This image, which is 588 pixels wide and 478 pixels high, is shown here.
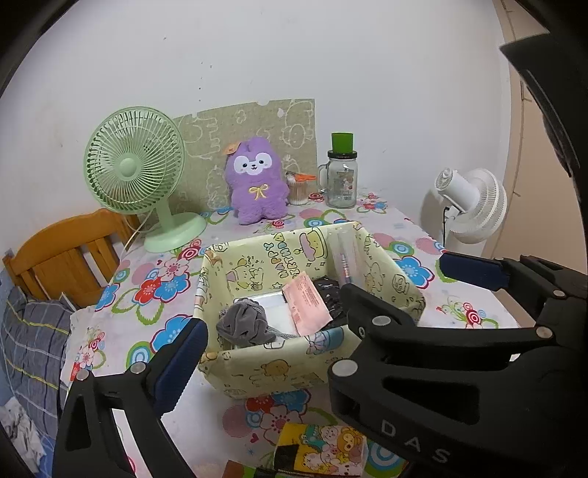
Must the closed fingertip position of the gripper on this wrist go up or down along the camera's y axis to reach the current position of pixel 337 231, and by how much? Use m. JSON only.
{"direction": "up", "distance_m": 0.065}

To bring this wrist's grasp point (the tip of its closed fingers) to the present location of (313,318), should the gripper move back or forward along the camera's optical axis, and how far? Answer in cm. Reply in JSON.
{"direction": "forward", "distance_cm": 10.2}

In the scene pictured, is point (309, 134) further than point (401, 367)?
Yes

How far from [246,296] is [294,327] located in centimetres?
9.4

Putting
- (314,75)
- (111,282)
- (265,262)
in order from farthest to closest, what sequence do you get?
(314,75) → (111,282) → (265,262)

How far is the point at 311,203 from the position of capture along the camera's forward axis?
58.6 cm

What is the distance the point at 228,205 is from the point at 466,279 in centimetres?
60.9

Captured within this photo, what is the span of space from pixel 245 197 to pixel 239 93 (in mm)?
288

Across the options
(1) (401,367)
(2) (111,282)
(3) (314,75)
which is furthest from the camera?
(3) (314,75)

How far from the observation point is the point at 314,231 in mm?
275

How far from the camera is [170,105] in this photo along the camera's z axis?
0.418 m

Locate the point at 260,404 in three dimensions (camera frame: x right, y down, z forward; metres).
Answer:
(-0.037, 0.151, 0.195)

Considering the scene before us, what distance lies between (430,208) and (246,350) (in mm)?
921

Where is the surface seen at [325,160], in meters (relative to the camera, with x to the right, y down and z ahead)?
(0.084, -0.280, 0.613)

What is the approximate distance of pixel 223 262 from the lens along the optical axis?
26.7 cm

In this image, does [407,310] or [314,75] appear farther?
[314,75]

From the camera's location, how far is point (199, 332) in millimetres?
100

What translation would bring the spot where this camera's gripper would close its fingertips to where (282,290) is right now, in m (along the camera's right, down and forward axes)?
(-0.018, 0.010, 0.173)

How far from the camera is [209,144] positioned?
511mm

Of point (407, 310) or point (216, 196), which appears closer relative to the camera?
point (407, 310)

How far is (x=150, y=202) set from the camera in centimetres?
37.0

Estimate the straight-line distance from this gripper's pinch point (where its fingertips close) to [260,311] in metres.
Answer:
0.103

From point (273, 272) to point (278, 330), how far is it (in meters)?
0.080

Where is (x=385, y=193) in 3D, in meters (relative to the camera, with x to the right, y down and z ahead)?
(0.308, -0.218, 0.719)

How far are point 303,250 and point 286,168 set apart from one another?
0.401 m

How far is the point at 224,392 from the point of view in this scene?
0.175 meters

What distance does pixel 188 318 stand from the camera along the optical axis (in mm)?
292
